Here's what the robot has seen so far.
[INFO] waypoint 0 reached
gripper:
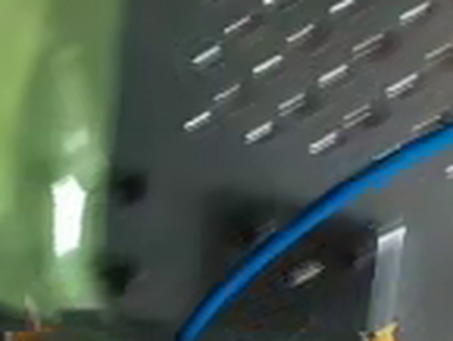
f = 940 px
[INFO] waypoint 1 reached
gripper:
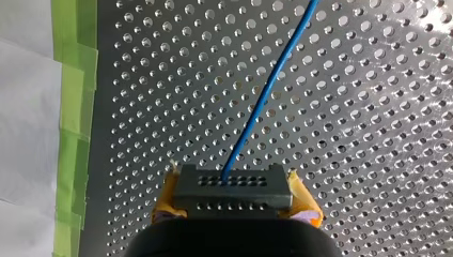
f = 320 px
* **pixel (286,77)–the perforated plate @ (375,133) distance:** 0.106 m.
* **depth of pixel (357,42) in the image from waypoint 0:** 0.276 m.
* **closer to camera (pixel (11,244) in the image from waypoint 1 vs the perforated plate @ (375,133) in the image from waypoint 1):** The perforated plate @ (375,133) in the image from waypoint 1.
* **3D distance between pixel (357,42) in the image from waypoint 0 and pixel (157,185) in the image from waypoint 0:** 0.076 m.
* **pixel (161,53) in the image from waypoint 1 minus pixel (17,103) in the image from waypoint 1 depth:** -0.064 m.
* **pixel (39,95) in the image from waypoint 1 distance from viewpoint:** 0.379 m.
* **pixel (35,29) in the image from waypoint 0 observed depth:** 0.306 m.
